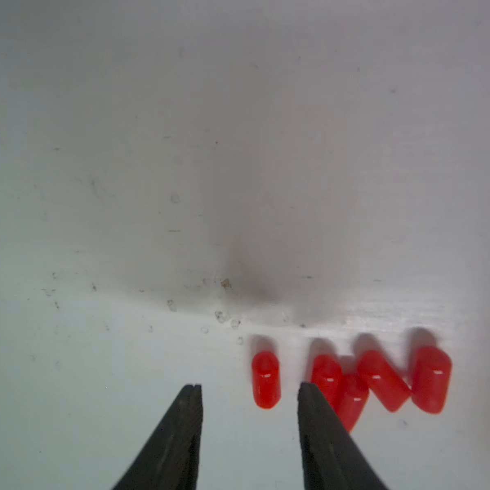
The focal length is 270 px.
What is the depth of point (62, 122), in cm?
10.3
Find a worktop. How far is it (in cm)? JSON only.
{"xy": [76, 191], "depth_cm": 11.1}
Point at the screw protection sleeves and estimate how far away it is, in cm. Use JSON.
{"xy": [266, 384], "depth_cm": 11.4}
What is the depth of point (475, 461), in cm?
11.9
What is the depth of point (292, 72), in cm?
8.6
